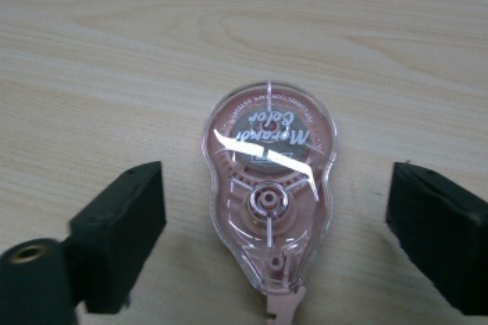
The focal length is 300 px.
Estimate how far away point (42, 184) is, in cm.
12.5
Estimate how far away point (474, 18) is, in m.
0.165
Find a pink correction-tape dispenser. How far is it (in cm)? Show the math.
Position in the image: (269, 131)
Edge pixels: (212, 198), (330, 207)
Apparent size = sqrt((330 - 212)^2 + (207 - 198)^2) = 118 px
Real size: about 4.1 cm
Distance = focal length * real size / apparent size = 300 * 4.1 / 118 = 10.4 cm
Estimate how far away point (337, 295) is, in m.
0.099
